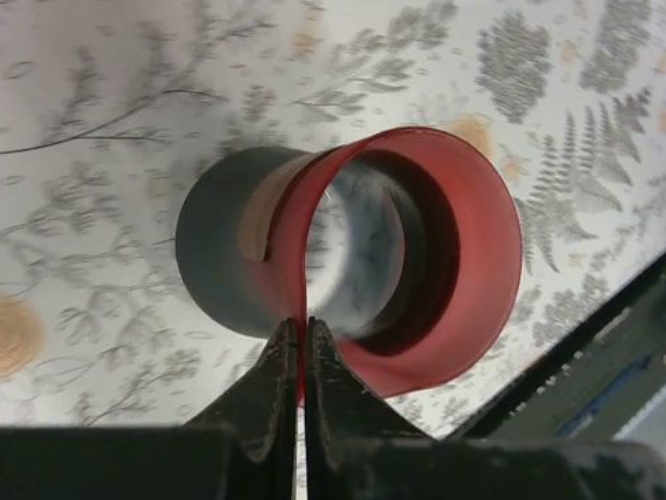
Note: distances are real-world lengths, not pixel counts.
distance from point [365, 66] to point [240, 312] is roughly 13.9 centimeters
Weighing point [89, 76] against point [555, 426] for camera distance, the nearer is point [89, 76].
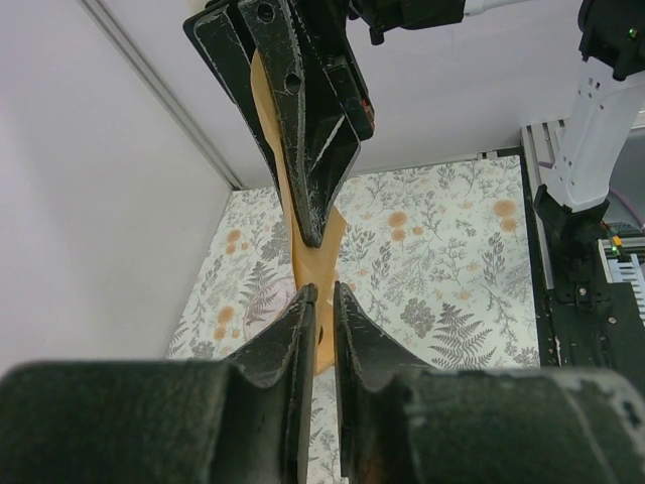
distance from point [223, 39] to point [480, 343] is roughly 57.3 centimeters
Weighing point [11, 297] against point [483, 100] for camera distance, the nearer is point [11, 297].
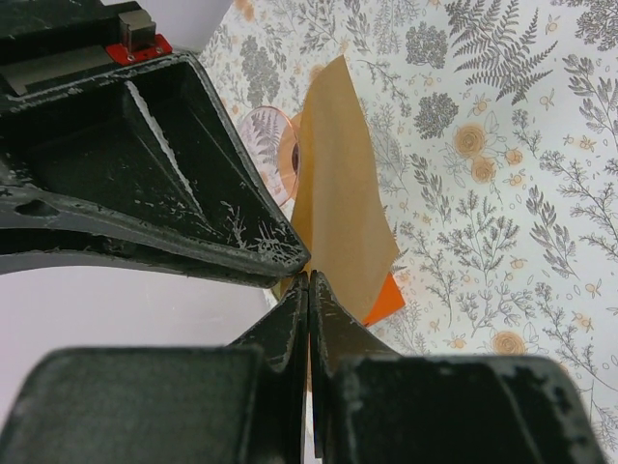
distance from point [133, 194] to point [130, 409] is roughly 9.7 centimeters
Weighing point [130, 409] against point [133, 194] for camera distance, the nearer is point [130, 409].
